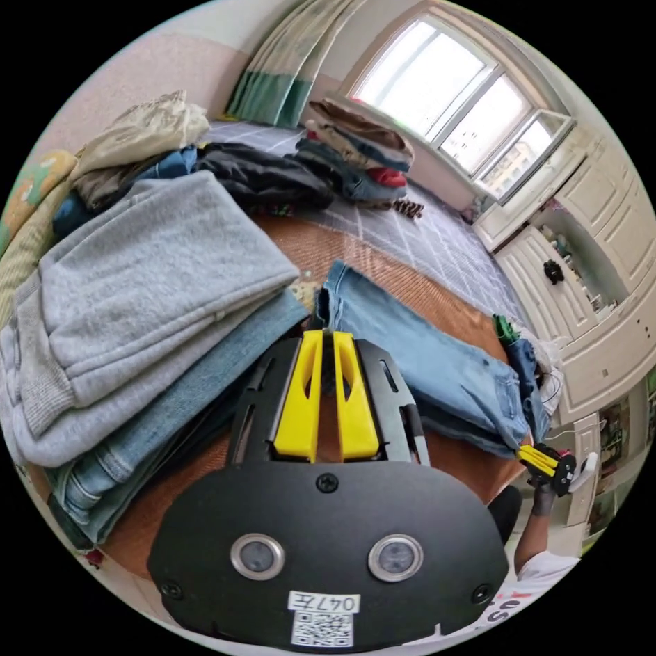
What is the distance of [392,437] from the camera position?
0.205ft

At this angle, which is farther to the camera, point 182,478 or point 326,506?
point 182,478

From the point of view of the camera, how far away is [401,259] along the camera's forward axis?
1.786 ft

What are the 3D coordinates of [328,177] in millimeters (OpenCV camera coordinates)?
(2, -517, 560)

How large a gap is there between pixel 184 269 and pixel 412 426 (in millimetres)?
199

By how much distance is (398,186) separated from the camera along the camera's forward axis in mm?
596

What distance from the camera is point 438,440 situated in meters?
0.291

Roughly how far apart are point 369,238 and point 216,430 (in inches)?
21.20

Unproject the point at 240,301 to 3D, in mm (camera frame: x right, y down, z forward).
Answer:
(-77, -23, 161)

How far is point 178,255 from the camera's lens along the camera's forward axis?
14.8 cm

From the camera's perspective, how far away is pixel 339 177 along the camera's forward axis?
1.729 feet

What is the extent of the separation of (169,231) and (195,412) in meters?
0.183

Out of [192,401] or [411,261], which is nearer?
[192,401]

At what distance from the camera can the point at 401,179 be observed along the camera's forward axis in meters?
0.575

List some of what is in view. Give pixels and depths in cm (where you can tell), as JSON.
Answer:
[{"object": "checked bedspread", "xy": [440, 243], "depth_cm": 88.5}, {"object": "hem", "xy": [335, 288]}, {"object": "window", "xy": [453, 98]}]

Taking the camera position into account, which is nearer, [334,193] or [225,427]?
[225,427]

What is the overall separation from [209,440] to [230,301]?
0.438ft

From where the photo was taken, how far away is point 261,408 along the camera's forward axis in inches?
2.86
